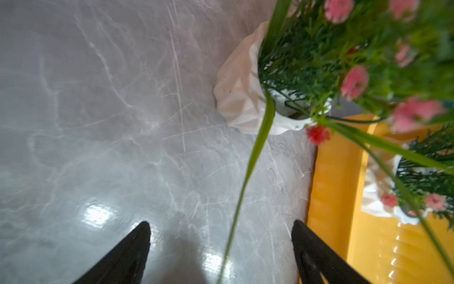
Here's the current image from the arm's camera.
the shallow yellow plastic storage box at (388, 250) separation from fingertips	39.2 centimetres.
